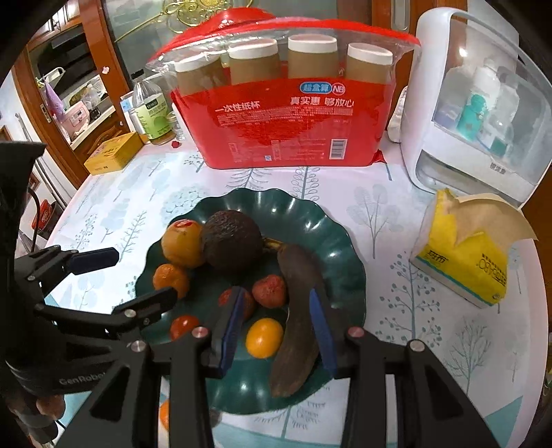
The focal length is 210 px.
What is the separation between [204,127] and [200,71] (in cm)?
8.1

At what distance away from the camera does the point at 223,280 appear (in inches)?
8.48

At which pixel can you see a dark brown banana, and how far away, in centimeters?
(298, 316), 16.2 centimeters

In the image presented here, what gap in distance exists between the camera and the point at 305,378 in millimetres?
136

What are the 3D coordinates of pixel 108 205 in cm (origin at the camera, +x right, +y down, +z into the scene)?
(-34.4, -6.4, 32.5)

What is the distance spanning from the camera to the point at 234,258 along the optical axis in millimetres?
185

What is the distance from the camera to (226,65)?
0.587 feet

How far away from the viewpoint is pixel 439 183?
24.2 centimetres

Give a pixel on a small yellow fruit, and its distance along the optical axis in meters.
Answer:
(263,338), 0.158 meters

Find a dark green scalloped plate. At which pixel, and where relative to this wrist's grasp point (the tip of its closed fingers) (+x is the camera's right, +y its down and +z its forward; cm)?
[269, 203], offset (-1.0, -7.6, 11.8)

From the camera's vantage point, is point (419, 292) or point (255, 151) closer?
point (419, 292)

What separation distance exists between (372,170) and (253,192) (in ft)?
0.617

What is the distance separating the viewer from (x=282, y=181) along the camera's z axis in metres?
0.296

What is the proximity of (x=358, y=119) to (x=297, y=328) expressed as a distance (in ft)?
0.798

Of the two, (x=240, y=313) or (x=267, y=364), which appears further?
(x=267, y=364)

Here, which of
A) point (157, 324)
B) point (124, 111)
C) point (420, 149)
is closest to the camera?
point (157, 324)

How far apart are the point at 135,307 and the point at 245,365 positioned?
4.58 inches

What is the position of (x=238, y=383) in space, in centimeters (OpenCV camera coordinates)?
(-3.5, 13.3, 15.5)

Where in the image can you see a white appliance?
(475, 103)

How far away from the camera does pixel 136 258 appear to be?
25.0 centimetres

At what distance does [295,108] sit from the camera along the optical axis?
21.4cm

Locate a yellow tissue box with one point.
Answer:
(465, 261)
